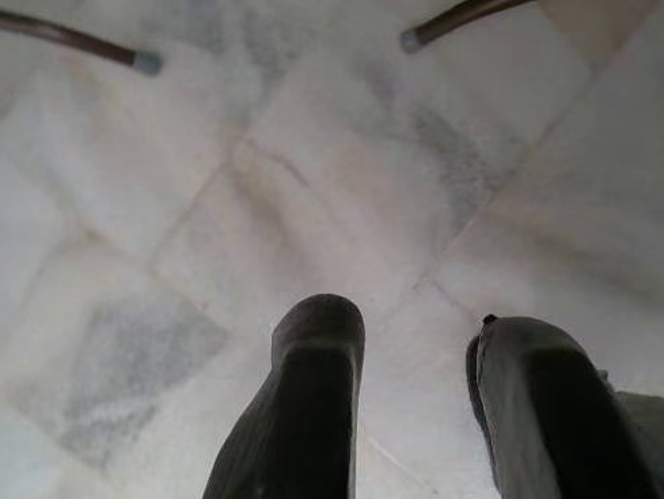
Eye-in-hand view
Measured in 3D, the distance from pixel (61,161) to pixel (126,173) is 9.7cm.
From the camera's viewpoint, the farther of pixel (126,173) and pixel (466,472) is pixel (126,173).
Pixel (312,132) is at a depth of 68.4cm.
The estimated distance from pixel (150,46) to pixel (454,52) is 38.6cm.
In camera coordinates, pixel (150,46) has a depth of 73.4cm.
